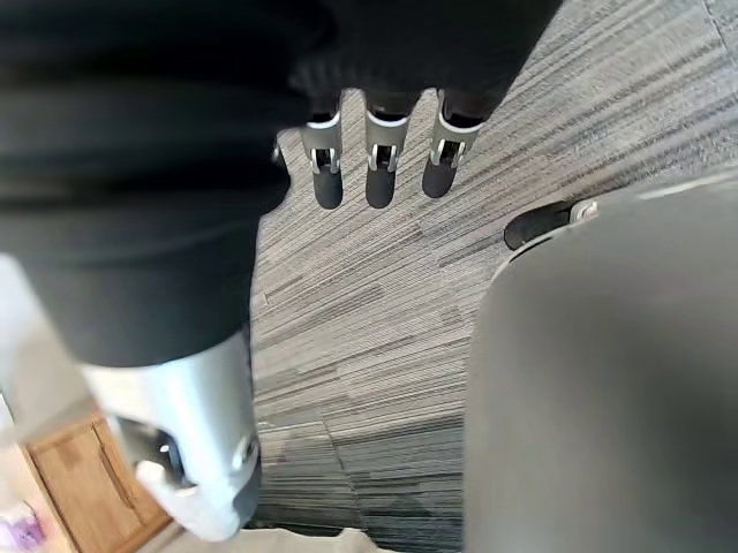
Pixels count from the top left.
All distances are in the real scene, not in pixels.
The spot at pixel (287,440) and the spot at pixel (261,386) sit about 0.17 m from each other.
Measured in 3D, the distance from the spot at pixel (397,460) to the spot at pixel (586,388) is 0.72 m.
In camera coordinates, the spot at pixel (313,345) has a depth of 0.87 m.
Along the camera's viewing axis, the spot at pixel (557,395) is 0.15 m out.
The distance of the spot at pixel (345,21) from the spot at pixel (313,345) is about 0.84 m.
